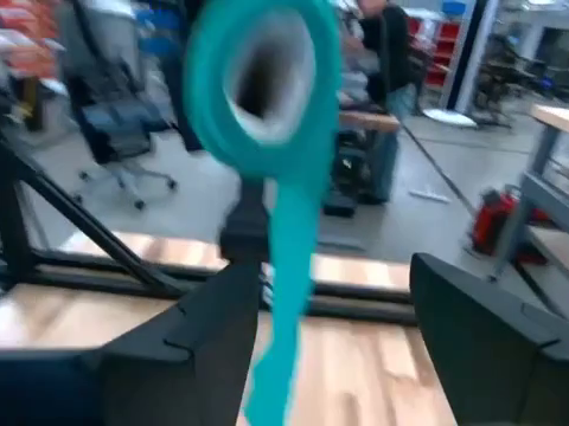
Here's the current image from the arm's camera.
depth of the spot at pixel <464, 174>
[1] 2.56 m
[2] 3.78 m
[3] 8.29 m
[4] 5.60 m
[2] 3.78 m
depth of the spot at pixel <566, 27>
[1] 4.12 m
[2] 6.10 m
[1] 4.12 m
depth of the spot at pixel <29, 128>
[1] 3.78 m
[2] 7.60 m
[1] 3.78 m
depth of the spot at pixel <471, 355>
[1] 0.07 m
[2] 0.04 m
[1] 0.07 m
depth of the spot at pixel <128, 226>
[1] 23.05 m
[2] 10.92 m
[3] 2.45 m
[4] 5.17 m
[3] 2.45 m
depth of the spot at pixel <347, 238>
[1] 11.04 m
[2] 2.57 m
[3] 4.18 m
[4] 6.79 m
[2] 2.57 m
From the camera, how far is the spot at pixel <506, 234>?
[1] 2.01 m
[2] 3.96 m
[1] 2.01 m
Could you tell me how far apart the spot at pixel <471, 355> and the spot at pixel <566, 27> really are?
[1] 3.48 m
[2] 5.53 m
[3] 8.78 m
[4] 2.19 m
[2] 5.53 m
